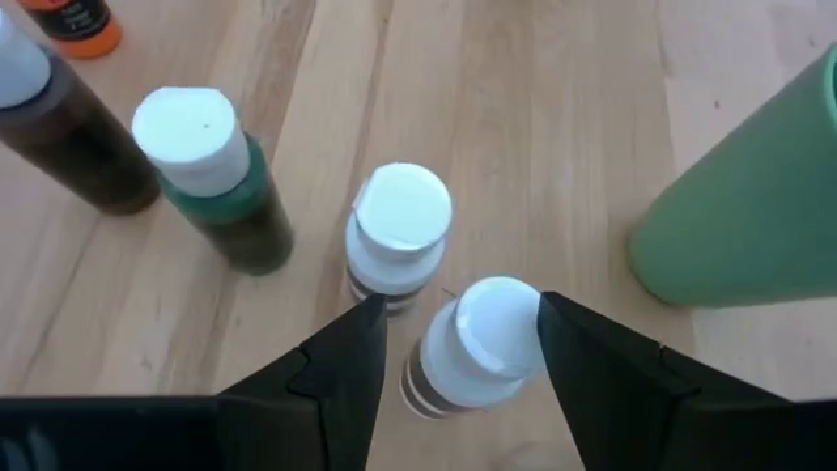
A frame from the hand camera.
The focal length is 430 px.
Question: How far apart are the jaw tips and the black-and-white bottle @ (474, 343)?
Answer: about 1.2 cm

